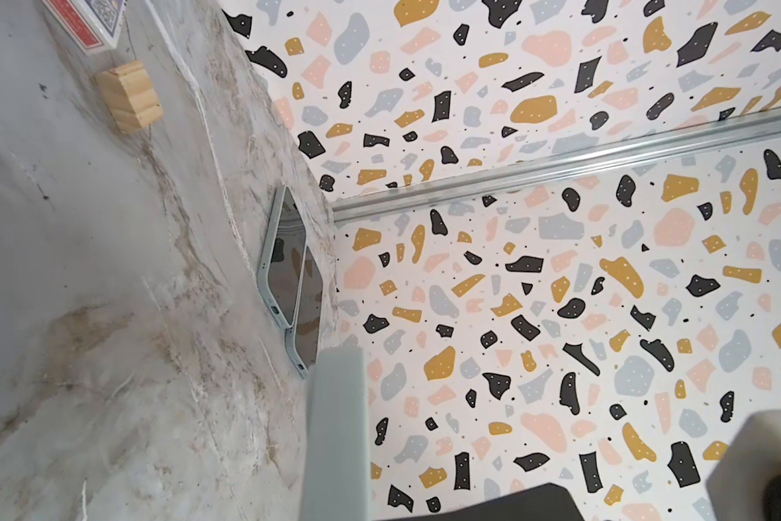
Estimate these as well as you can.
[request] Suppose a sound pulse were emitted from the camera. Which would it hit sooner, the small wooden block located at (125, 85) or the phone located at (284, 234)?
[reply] the small wooden block
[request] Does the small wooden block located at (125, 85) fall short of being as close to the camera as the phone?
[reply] no
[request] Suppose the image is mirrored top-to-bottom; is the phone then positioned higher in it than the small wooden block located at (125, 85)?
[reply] yes
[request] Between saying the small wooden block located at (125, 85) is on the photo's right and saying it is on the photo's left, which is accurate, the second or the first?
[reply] the second
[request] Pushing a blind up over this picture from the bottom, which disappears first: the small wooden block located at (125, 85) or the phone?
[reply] the phone
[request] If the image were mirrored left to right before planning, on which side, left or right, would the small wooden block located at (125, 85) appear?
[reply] right
